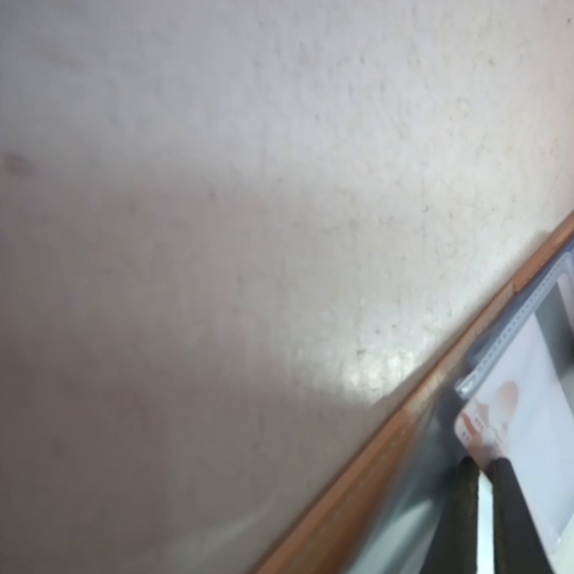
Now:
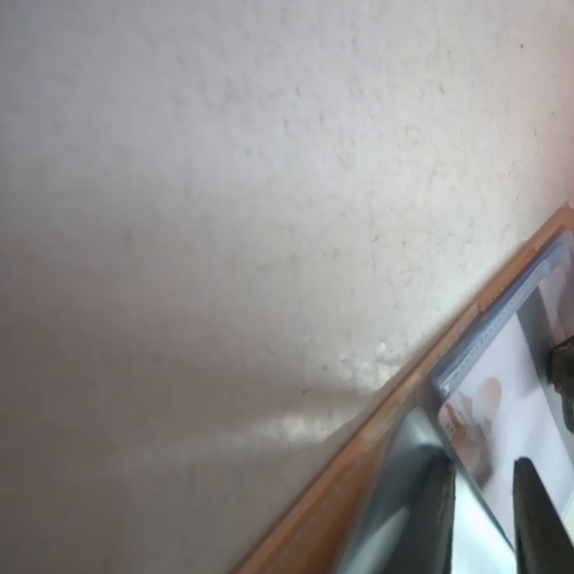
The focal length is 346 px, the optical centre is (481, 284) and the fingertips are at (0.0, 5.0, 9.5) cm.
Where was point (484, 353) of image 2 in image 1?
[518, 333]
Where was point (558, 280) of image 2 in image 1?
out of view
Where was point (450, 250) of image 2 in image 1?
[493, 225]
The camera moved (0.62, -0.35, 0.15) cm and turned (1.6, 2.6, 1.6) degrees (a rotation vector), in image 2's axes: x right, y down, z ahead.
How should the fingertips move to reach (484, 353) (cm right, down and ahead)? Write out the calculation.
Same point in image 1: (518, 333)
Lens distortion: small
Without the rotation = (518, 333) rotated by (-1.6, -2.6, -1.6) degrees = (504, 342)
Parallax in x = 504 - 484 = 20 px
Pixels from centre = 504 - 481 = 23 px
Depth = (focal length × move right - pixels from centre × move ahead) / parallax = (346 × 0.62 - 23 × 0.15) / 20 = (214.52 - 3.45) / 20 = 211.07 / 20 = 10.6 cm
Right of the camera = (x - centre x) × depth / focal length = (484 - 481) × 10.6 / 346 = 0.1 cm
Down from the camera = (y - centre y) × depth / focal length = (353 - 284) × 10.6 / 346 = 2.1 cm
From the fingertips = (right, down, depth) - fingertips = (0.1, 2.1, 10.6) - (0.0, 5.0, 9.5) = (0.1, -2.9, 1.1) cm
Between the fingers? no
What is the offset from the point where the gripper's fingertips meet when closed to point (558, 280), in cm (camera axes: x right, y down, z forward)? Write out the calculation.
Same point in image 1: out of view, so can't triangulate
Depth ≈ 12.9 cm
Right of the camera = (x - centre x) × depth / focal length = (558 - 481) × 12.9 / 346 = 2.9 cm
Down from the camera = (y - centre y) × depth / focal length = (280 - 284) × 12.9 / 346 = -0.1 cm
From the fingertips = (right, down, depth) - fingertips = (2.9, -0.1, 12.9) - (0.0, 5.0, 9.5) = (2.9, -5.1, 3.4) cm
Between the fingers? no
